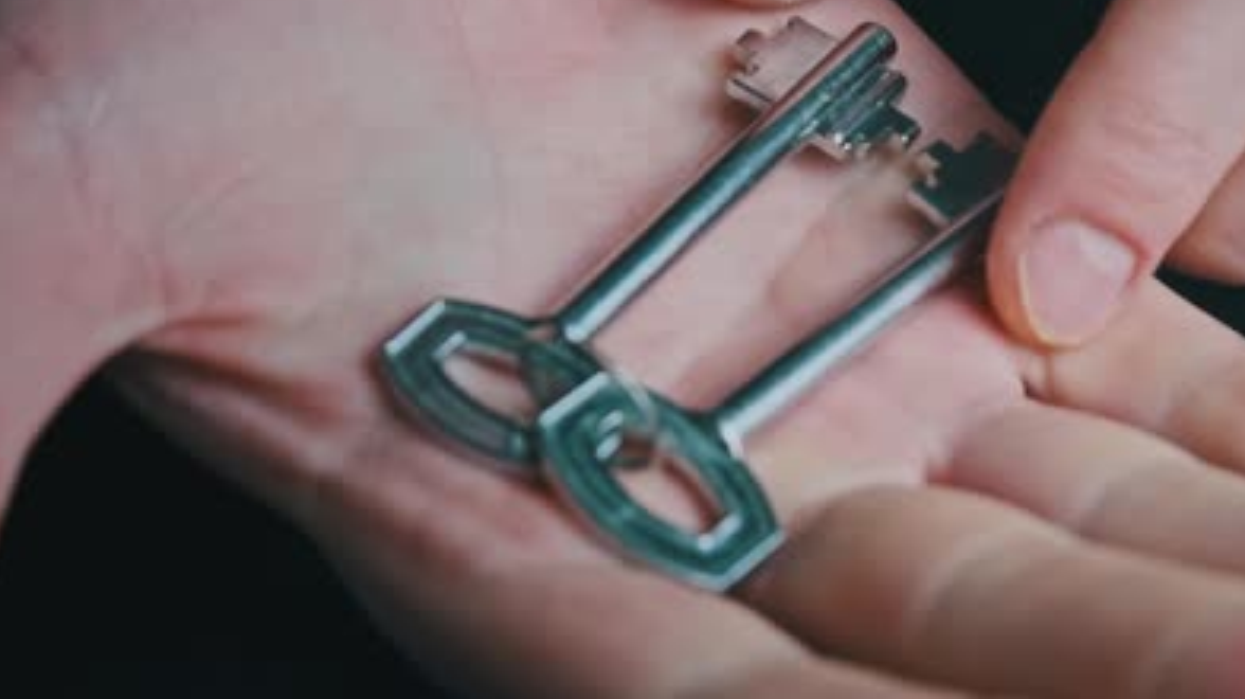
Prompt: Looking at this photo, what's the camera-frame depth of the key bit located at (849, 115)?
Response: 38.2 centimetres

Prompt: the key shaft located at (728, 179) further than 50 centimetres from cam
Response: Nope

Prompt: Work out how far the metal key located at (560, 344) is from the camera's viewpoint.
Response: 34.9 centimetres

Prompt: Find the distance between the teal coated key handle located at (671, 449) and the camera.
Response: 34.2 centimetres

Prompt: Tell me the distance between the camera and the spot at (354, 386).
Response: 34.4 centimetres

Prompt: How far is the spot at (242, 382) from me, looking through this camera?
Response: 34.3 centimetres

